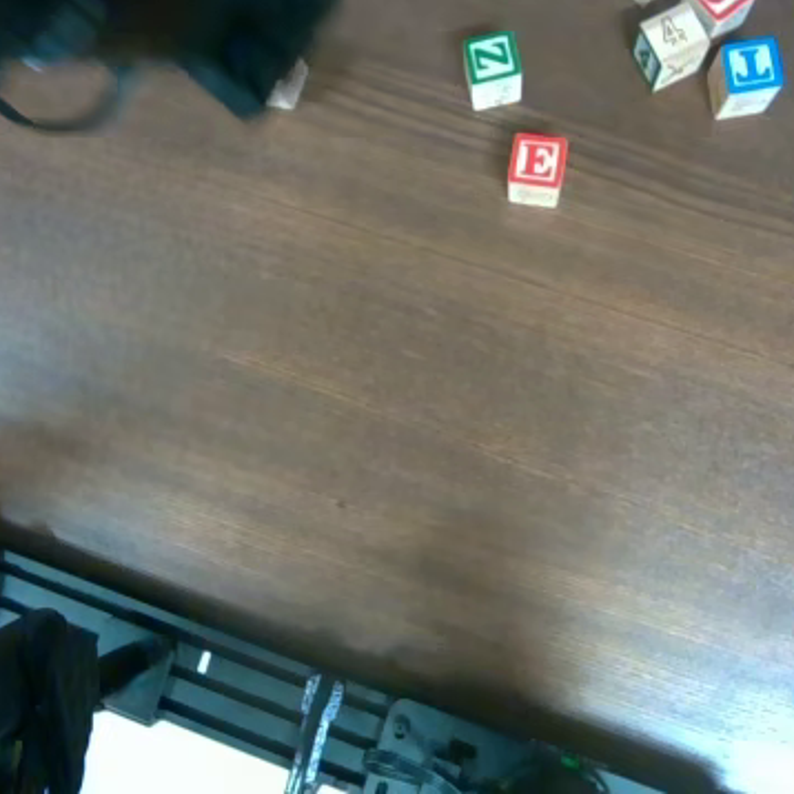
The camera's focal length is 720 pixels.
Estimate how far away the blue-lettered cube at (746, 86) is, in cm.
38.9
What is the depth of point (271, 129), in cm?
46.5
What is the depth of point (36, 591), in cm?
43.1
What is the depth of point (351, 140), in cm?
45.8
